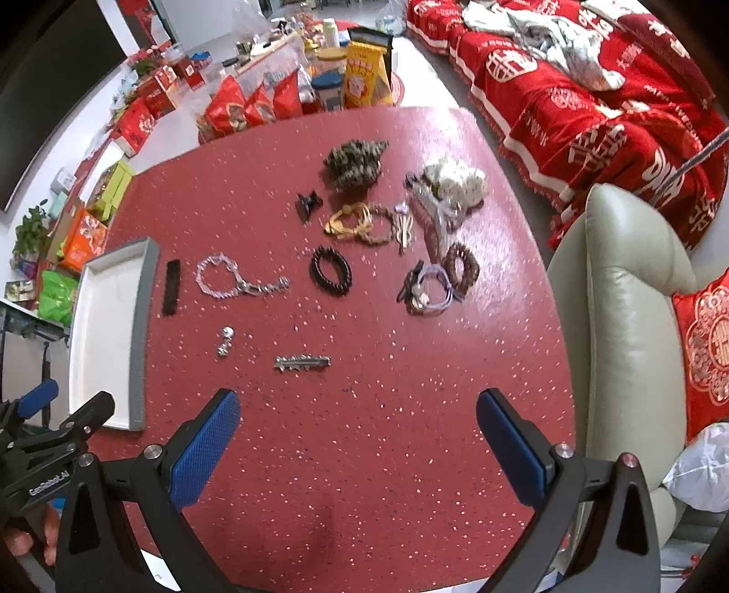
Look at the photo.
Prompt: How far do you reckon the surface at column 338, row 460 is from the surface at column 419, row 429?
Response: Approximately 9.1cm

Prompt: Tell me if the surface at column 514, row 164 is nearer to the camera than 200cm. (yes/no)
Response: Yes

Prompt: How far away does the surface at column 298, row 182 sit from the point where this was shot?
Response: Approximately 37.8cm

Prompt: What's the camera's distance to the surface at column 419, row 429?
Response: Approximately 26.9cm

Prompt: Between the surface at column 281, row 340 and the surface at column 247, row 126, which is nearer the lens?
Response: The surface at column 281, row 340

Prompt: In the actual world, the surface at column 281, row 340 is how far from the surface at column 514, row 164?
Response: Approximately 128.6cm

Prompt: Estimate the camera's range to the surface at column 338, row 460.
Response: Approximately 26.6cm

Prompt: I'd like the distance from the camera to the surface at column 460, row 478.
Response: Approximately 24.9cm

